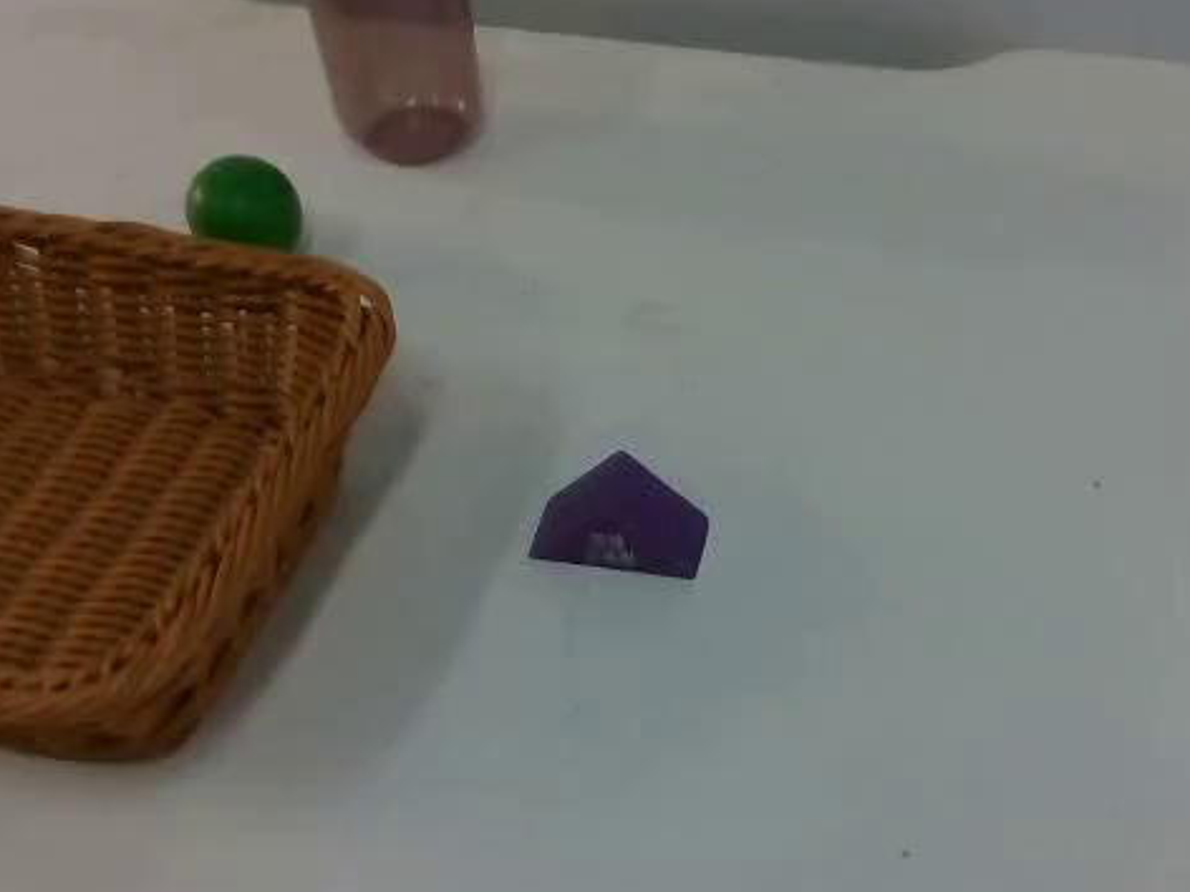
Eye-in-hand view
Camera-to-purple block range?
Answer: about 500 mm
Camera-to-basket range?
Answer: about 495 mm
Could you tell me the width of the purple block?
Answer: about 37 mm
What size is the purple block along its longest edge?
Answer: about 54 mm
